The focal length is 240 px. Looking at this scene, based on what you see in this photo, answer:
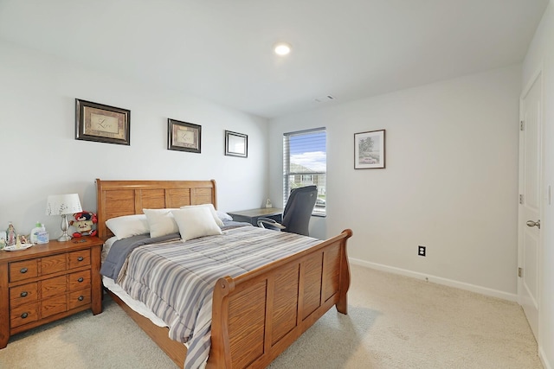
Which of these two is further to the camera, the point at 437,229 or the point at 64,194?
the point at 437,229

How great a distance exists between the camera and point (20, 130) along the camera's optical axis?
2.22 meters

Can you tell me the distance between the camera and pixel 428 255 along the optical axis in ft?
10.0

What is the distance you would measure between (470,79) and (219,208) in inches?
145

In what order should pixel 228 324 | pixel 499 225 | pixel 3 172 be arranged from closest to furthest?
pixel 228 324, pixel 3 172, pixel 499 225

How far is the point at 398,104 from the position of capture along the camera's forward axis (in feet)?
10.7

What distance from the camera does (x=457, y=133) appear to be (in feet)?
9.36

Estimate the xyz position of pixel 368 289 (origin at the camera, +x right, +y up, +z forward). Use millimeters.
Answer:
(1078, -1237, 2865)

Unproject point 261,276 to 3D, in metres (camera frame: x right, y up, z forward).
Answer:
(-0.09, -0.54, 1.44)

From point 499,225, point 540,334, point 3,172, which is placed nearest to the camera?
point 540,334

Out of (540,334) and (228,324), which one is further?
(540,334)

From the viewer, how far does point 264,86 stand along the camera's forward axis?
317 centimetres

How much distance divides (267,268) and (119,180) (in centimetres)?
229

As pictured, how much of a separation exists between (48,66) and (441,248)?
4.70 m

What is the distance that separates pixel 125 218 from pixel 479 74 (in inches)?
165

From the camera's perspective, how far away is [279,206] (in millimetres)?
4633

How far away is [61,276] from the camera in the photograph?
2104 millimetres

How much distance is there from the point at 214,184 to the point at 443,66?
320 centimetres

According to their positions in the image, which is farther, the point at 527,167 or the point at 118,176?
the point at 118,176

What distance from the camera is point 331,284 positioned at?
2227 millimetres

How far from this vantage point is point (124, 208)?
2770 millimetres

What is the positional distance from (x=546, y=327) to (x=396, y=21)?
2383 millimetres

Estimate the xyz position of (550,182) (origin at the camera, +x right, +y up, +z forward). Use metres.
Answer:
(1.79, 0.01, 1.58)
